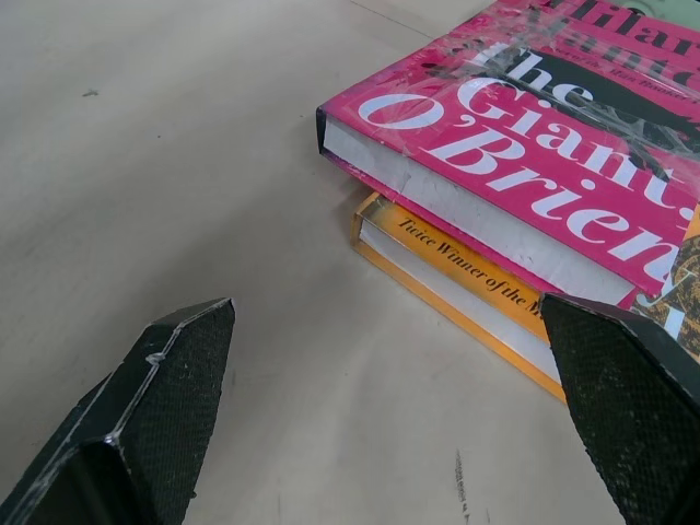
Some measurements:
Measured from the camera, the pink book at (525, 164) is 18.5cm away.
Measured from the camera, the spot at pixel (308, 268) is 21.0cm away.
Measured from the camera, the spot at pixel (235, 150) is 24.2cm away.
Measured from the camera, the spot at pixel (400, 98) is 20.8cm away.
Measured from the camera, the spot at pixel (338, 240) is 22.2cm away.
